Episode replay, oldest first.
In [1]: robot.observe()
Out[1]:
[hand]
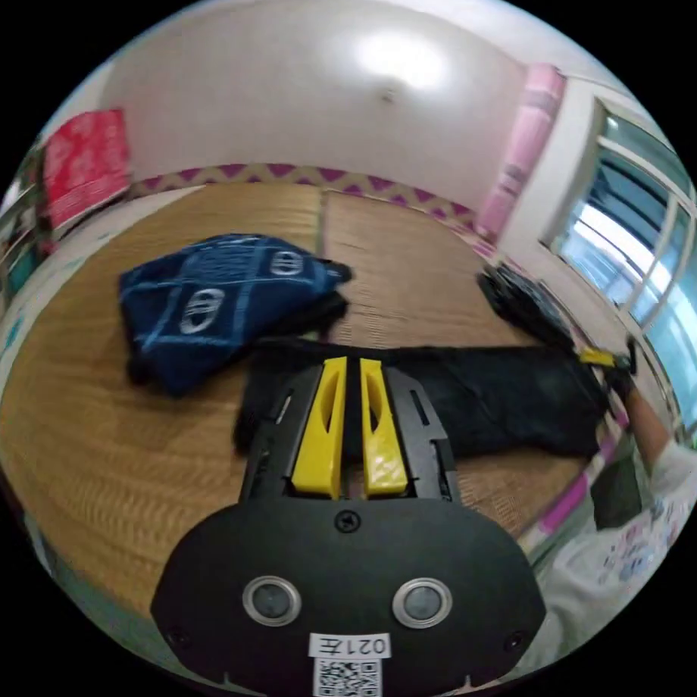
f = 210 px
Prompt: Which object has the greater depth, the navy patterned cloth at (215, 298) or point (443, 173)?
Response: point (443, 173)

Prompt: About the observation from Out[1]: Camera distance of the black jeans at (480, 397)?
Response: about 31.2 cm

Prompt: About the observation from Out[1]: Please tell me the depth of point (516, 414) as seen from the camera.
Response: about 30.2 cm

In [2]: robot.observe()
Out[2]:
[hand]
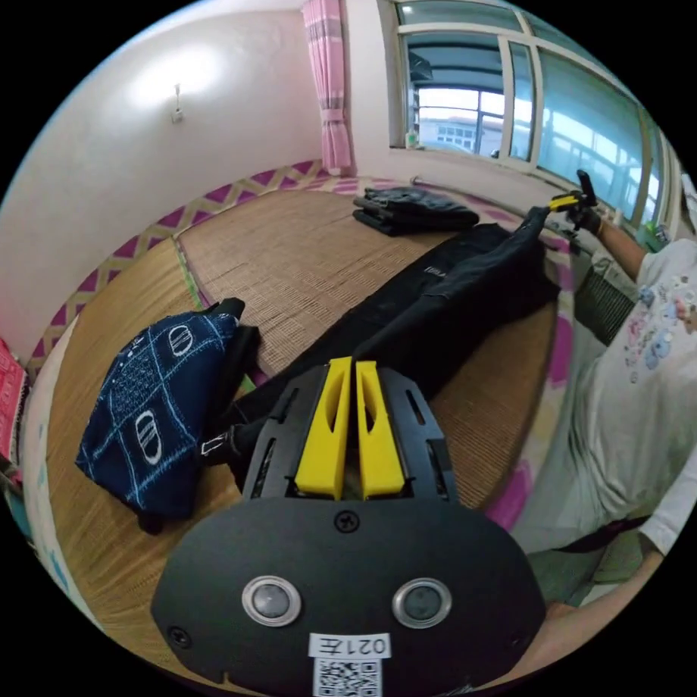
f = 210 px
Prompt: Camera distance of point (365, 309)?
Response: about 38.0 cm

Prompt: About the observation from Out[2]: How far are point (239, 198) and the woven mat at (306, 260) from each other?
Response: about 152.2 cm

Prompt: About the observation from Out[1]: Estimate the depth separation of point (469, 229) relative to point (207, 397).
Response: about 151.4 cm

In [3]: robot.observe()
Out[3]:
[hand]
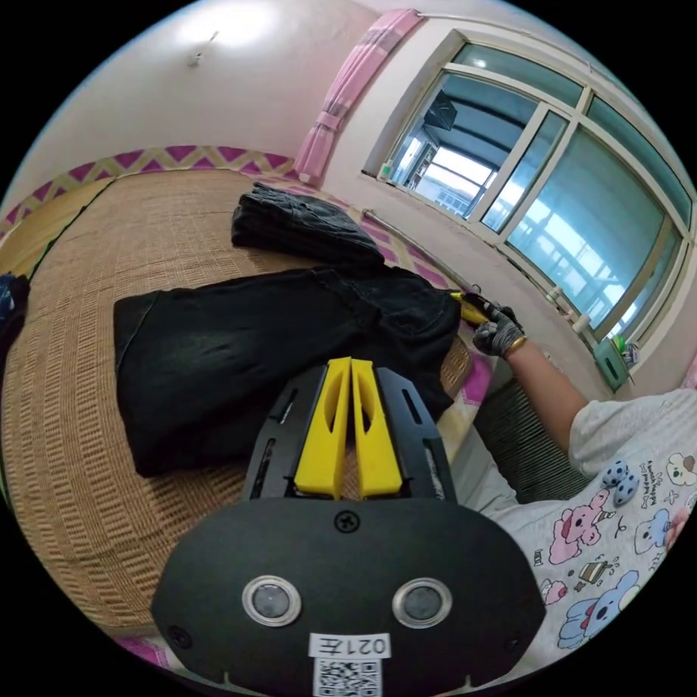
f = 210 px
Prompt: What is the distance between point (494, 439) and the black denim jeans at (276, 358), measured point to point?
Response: about 136.8 cm

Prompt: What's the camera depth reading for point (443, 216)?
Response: about 100.4 cm

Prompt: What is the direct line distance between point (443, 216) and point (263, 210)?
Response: about 106.3 cm

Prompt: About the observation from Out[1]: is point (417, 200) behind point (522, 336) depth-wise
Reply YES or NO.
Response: YES

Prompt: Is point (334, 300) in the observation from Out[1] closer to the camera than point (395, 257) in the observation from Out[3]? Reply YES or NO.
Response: YES

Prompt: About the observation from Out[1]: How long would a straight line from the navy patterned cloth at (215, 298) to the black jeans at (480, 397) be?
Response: about 42.9 cm

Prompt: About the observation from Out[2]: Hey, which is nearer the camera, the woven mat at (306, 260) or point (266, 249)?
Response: the woven mat at (306, 260)

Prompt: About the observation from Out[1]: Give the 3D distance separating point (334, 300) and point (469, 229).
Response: about 215.4 cm

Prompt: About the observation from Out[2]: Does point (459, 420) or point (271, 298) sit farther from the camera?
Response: point (271, 298)

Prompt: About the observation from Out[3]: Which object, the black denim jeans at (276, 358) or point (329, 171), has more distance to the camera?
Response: point (329, 171)

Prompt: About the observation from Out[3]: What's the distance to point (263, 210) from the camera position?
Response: about 36.5 cm

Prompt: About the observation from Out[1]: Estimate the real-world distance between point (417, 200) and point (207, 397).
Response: about 208.4 cm

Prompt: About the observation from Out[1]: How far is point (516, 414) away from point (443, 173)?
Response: about 204.9 cm

